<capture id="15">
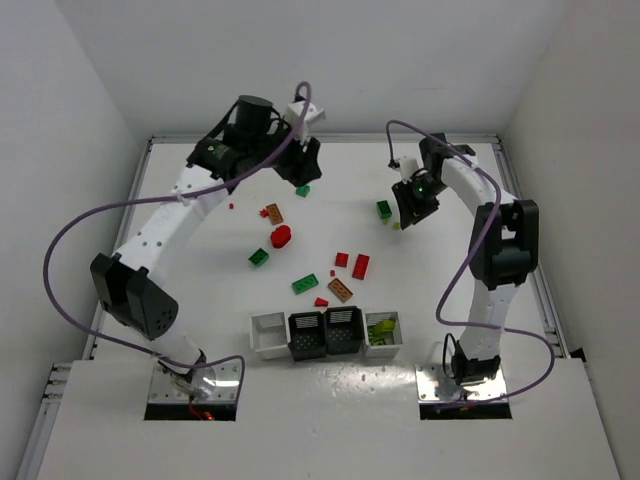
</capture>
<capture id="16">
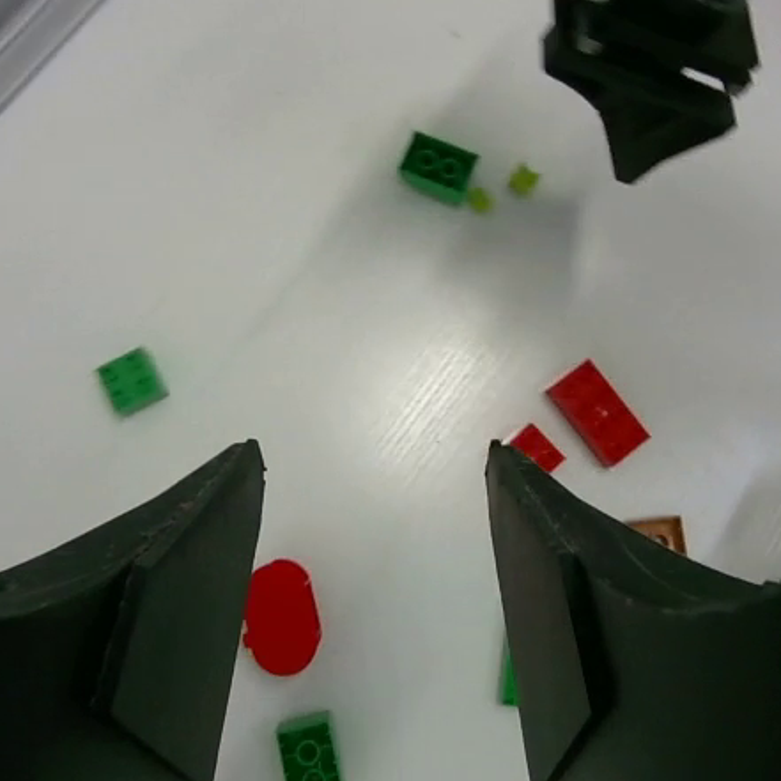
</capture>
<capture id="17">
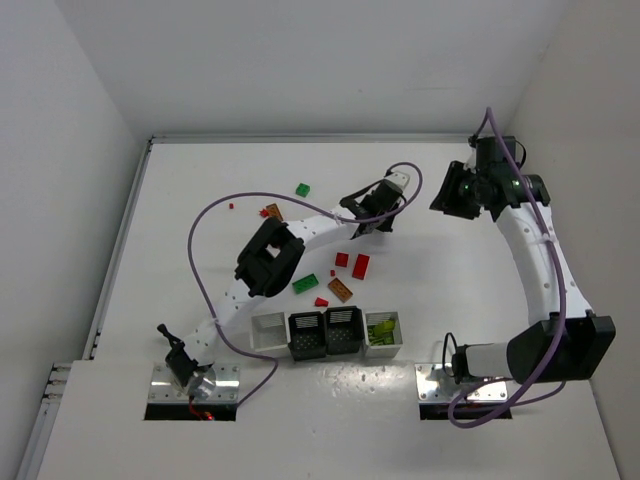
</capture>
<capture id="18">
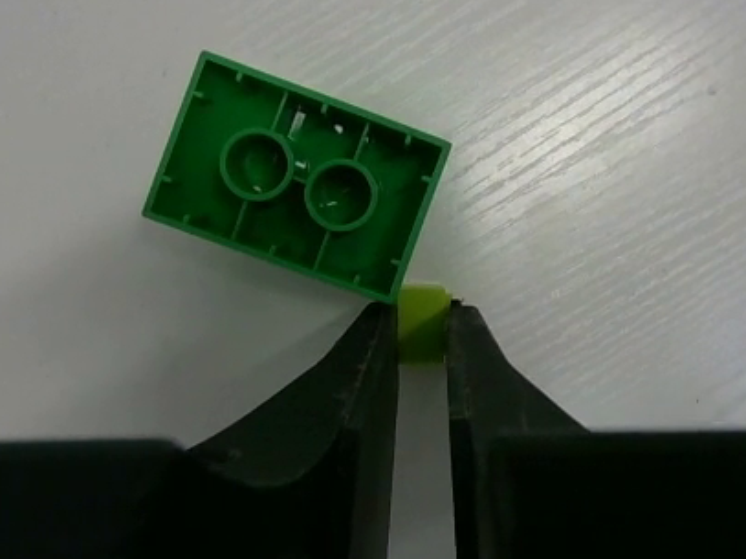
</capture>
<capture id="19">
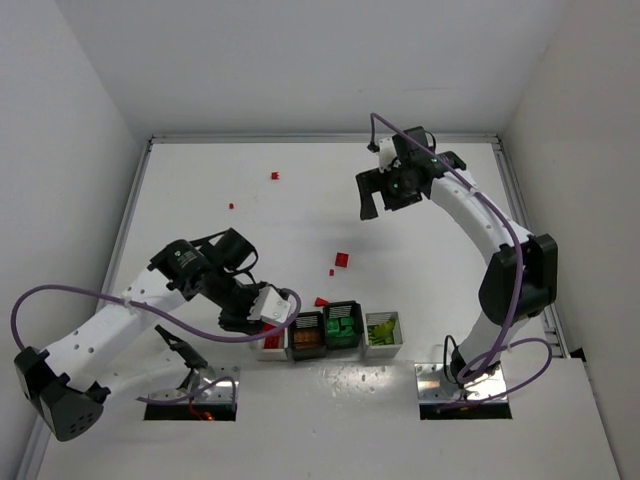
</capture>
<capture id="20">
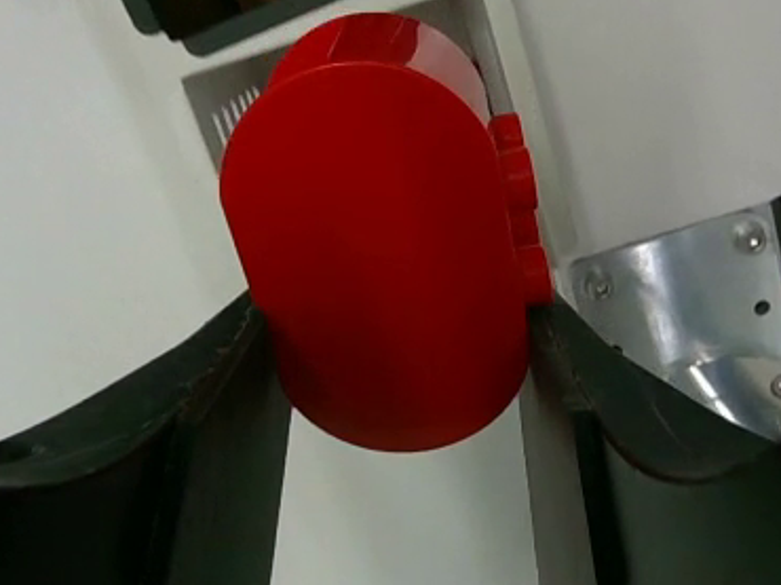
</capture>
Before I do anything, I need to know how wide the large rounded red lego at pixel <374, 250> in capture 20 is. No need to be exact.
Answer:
A grasp on the large rounded red lego at pixel <374, 250> in capture 20 requires a jaw opening of about 4 cm.
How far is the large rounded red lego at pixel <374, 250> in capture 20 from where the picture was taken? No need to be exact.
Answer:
The depth of the large rounded red lego at pixel <374, 250> in capture 20 is 12 cm.
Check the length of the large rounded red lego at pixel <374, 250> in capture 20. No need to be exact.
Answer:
Lengthwise, the large rounded red lego at pixel <374, 250> in capture 20 comes in at around 7 cm.
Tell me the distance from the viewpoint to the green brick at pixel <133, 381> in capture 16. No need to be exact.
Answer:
Judging by eye, the green brick at pixel <133, 381> in capture 16 is 43 cm from the camera.
